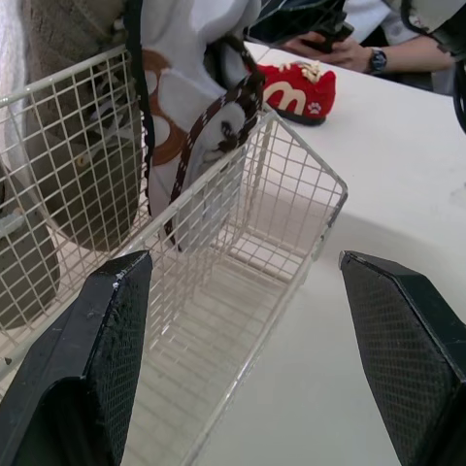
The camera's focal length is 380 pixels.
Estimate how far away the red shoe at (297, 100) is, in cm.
50.0
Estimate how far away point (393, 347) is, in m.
0.073
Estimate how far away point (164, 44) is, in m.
0.181
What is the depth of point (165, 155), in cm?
20.7
